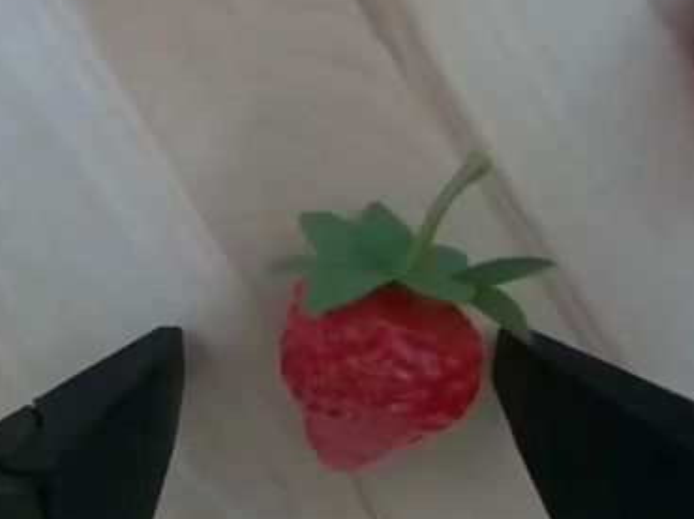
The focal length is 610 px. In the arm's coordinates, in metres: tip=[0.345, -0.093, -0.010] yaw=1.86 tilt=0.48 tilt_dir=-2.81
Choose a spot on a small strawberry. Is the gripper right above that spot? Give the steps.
Small strawberry: at (374, 364)
Where the gripper would land: (348, 359)
Gap right in the image ≈ 0.002 m
Gap up in the image ≈ -0.001 m
Image right, in the arm's axes = (cos(yaw), sin(yaw)) = (cos(1.86), sin(1.86)) = (-0.285, 0.958)
Image up, in the arm's axes = (-sin(yaw), cos(yaw)) = (-0.958, -0.285)
Move = gap right * image right + gap up * image up = 0.002 * (-0.285, 0.958) + (-0.001) * (-0.958, -0.285) = (0.000, 0.002) m
Goal = tip + move = (0.345, -0.093) + (0.000, 0.002) = (0.345, -0.091) m
Length of the move = sqrt(0.000^2 + 0.002^2) = 0.002 m
Lined up (within 0.02 m)? 0.002 < 0.02, so yes
